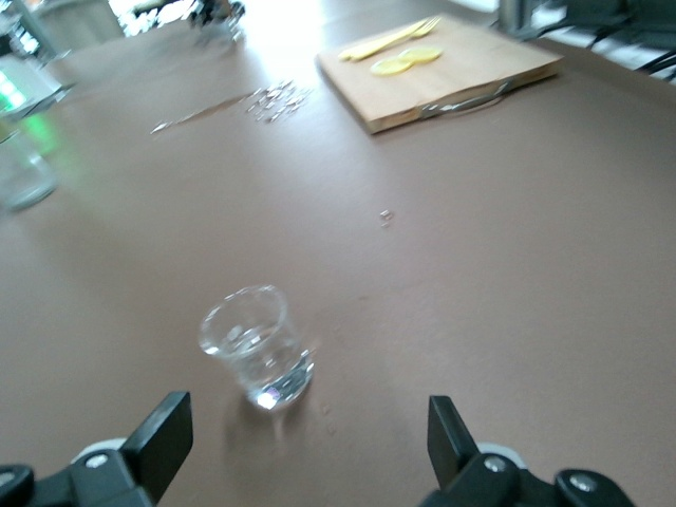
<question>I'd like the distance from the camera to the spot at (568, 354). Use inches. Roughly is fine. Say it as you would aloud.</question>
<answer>Nine inches</answer>
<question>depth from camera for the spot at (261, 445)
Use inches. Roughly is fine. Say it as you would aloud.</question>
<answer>Nine inches</answer>
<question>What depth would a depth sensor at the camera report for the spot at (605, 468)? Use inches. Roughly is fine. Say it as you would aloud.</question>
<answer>Seven inches</answer>
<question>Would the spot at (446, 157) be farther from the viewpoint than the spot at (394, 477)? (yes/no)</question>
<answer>Yes</answer>
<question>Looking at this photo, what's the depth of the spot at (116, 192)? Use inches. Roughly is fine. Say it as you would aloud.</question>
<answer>Twenty-one inches</answer>
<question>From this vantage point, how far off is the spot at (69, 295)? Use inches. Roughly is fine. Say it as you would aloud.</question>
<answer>Fifteen inches</answer>
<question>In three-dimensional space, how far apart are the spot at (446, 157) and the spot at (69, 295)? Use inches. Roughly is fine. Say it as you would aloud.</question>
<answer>Fifteen inches</answer>
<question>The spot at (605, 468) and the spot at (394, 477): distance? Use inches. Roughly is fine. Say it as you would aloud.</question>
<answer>Four inches</answer>
